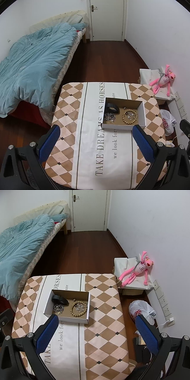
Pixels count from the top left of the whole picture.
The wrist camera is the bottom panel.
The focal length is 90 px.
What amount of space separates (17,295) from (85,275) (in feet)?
1.55

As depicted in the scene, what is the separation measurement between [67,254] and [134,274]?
110.3cm

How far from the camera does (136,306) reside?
777 mm

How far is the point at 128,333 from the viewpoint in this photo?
0.72 meters

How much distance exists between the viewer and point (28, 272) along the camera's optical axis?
58.6 cm

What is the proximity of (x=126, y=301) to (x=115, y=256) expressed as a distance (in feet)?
2.63

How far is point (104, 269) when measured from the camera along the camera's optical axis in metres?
1.23

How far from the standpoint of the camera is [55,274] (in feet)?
3.79

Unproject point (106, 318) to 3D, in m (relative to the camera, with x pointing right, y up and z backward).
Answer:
(0.049, -0.145, -0.382)

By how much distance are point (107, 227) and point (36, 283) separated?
7.612 feet

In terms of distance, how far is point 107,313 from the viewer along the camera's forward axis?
39.8cm

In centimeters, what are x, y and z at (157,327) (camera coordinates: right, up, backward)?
(59.7, -39.8, -66.6)

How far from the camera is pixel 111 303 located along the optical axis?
0.43 meters

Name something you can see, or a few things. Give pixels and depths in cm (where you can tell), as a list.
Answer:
- black band (60, 299)
- white plastic bag (141, 309): 69.8 cm
- pink plush toy (136, 270): 84.8 cm
- shallow white cardboard box (48, 305): 34.9 cm
- table (105, 321): 37.3 cm
- wooden bead bracelet (79, 310)

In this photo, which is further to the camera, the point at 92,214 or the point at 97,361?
the point at 92,214

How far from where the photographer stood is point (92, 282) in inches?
19.89

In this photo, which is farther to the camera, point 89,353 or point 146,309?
point 146,309

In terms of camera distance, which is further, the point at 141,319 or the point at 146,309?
the point at 146,309
